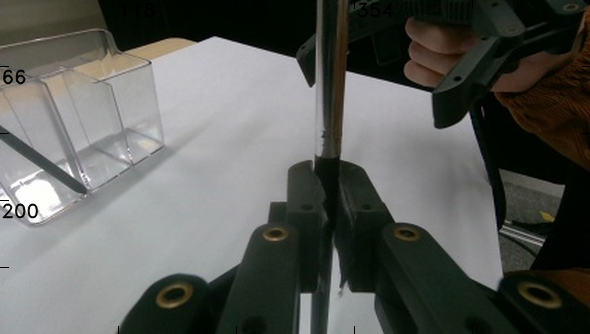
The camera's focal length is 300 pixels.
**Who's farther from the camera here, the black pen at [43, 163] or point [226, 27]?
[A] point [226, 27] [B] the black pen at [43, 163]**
[A] point [226, 27]

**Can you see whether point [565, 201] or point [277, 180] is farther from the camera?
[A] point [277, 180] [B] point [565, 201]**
[B] point [565, 201]

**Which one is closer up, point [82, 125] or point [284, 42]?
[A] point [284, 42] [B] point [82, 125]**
[B] point [82, 125]

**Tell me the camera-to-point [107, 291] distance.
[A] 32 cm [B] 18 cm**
[B] 18 cm

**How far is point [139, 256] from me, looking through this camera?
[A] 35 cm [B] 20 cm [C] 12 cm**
[B] 20 cm

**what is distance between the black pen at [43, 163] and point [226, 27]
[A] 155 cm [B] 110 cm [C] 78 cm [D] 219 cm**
[B] 110 cm

